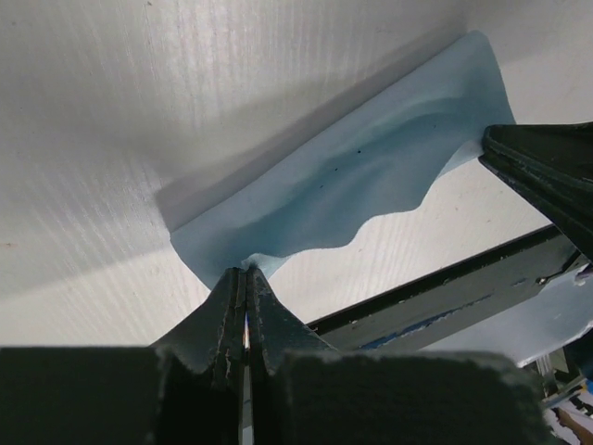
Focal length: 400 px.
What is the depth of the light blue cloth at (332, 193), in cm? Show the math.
True size: about 14.1 cm
Opposite edges: (202, 281), (501, 80)
Size in pixels = sqrt((501 - 202)^2 + (281 - 80)^2) = 360 px
Distance = focal length * true size / size in pixels = 400 * 14.1 / 360 = 15.7 cm
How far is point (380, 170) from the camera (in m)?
0.160
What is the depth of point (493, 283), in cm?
38.9
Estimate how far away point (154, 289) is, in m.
0.185
